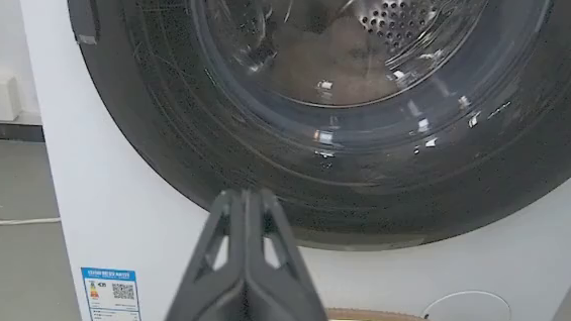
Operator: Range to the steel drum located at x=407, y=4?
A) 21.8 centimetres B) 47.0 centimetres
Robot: B)
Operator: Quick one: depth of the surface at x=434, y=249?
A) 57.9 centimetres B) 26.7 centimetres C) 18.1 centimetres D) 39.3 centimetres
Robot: A)
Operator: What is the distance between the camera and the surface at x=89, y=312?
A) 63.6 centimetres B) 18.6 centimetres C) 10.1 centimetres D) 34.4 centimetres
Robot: A)
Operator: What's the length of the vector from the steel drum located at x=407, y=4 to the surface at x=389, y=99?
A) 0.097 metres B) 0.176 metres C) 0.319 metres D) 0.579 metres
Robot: A)
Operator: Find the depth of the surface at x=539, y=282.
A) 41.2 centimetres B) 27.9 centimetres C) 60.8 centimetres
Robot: C)
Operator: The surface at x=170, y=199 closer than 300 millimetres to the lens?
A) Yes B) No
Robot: B)
